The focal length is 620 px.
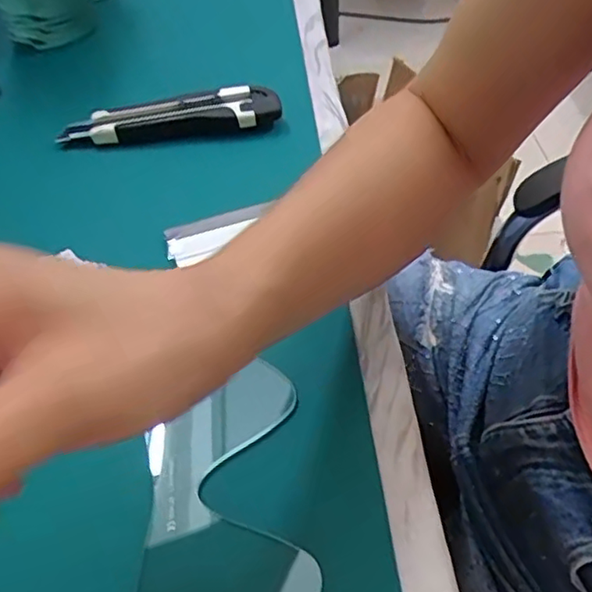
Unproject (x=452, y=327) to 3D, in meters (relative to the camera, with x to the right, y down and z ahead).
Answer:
(0.130, 0.026, 0.517)

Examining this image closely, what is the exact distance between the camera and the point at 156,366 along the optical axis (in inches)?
6.68

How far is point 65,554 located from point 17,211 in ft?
1.251

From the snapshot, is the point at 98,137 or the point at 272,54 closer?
the point at 98,137

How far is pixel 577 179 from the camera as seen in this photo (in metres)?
0.246

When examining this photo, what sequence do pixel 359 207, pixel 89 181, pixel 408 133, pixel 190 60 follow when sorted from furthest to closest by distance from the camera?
pixel 190 60, pixel 89 181, pixel 408 133, pixel 359 207

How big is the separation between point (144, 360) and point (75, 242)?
48.1 cm

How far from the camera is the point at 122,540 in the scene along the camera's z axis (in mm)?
255

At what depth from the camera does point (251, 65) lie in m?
1.083

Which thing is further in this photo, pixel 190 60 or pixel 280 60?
pixel 280 60

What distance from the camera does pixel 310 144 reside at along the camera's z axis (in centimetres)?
130.4

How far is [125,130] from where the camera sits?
1.566ft

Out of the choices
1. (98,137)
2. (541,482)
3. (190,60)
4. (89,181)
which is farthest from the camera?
(190,60)

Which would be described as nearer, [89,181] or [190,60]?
[89,181]

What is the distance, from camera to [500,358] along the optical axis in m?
0.458

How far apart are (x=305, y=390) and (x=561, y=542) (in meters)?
0.164

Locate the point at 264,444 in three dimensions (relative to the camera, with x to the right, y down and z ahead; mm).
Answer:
(-16, 73, 308)

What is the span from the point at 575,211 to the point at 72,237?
0.478 meters

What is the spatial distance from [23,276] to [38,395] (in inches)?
1.25

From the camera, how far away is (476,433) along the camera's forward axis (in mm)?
442

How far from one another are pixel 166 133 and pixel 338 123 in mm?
134

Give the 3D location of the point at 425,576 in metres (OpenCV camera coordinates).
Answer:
(0.055, 0.119, 0.265)

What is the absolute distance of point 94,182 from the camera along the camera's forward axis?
0.527 m
